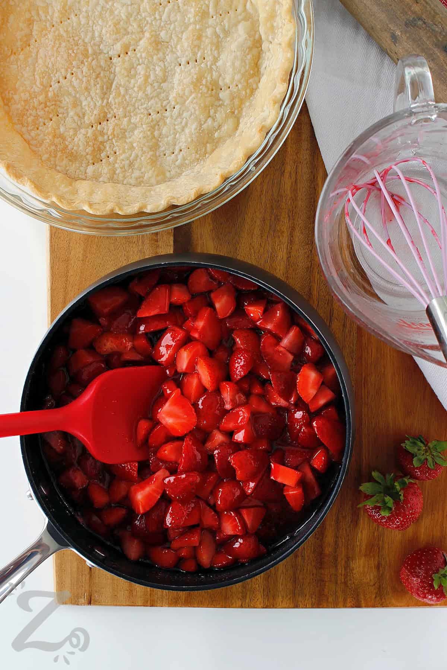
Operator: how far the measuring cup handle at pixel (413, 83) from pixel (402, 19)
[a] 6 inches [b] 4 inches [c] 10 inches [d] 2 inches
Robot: d
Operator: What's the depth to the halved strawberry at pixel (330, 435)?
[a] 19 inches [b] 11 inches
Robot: a
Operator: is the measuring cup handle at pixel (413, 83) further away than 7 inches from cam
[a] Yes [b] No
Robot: a
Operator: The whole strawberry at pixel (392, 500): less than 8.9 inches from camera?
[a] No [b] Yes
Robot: a
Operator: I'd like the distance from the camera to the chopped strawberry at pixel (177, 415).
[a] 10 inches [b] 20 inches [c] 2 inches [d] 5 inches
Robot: b
